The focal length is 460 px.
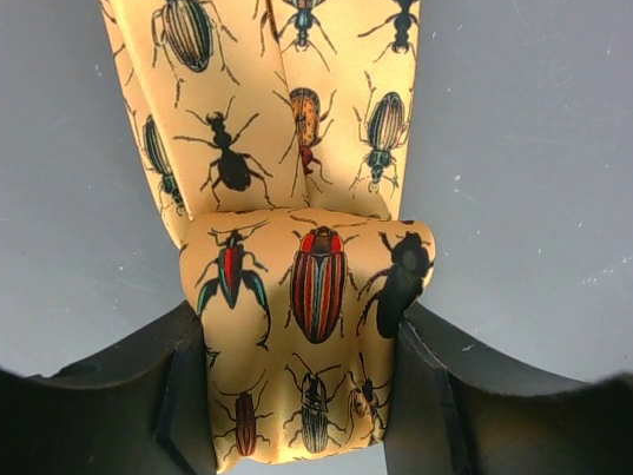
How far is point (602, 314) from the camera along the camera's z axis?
0.16 metres

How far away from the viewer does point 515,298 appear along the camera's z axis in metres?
0.16

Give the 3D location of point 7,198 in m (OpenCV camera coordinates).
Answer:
(-0.091, -0.011, 0.130)

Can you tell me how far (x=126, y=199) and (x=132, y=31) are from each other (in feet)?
0.17

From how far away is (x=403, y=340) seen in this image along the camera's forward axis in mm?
93

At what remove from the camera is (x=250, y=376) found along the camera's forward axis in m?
0.10

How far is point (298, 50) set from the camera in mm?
112

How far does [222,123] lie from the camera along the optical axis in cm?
11.5

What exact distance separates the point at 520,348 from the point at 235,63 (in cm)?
13.9

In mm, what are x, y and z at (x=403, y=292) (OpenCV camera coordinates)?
(19, 12, 105)

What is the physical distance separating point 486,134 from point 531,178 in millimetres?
21

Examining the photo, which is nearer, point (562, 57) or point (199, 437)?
point (199, 437)

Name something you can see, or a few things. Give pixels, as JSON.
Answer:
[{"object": "golden-yellow tie", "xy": [310, 278]}]

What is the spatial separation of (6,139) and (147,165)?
0.04 meters

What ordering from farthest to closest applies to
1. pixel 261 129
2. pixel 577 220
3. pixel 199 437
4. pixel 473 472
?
pixel 577 220, pixel 261 129, pixel 199 437, pixel 473 472

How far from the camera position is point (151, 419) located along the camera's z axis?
6.7cm

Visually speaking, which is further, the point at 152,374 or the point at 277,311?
the point at 277,311

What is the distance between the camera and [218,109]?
0.369ft
